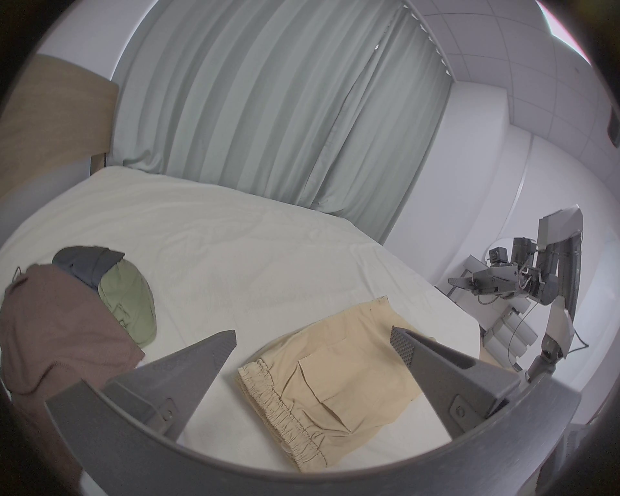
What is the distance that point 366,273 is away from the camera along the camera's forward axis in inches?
26.41

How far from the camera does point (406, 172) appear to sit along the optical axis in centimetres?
168.1

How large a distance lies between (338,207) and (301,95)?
973mm

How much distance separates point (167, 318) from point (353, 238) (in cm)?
105.6

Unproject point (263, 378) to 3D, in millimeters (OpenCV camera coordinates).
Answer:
(-56, 158, 167)

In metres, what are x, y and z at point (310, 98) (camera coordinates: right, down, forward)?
(0.007, -1.026, 0.906)

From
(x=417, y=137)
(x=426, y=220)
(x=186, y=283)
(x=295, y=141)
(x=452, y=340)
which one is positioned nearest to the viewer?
(x=186, y=283)

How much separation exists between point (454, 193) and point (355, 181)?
1.272 metres

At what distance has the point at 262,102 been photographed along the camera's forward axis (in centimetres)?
80.4

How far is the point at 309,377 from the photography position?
204mm

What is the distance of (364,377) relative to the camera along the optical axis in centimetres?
23.1

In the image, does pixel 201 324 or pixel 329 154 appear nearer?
pixel 201 324

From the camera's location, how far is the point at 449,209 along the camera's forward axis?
158.2 centimetres

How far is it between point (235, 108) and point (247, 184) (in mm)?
503

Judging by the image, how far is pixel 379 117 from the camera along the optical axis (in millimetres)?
1176

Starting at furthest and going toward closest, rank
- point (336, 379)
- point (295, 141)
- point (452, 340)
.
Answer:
point (295, 141) > point (452, 340) > point (336, 379)

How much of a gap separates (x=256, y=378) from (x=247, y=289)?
202mm

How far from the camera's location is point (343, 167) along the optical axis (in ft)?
4.344

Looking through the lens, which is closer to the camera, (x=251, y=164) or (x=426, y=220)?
(x=251, y=164)

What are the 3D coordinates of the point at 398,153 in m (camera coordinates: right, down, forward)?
(0.938, -0.996, 1.492)

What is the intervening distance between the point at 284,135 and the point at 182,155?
0.659 metres

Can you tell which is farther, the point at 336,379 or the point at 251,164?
the point at 251,164

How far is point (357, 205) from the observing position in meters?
1.648
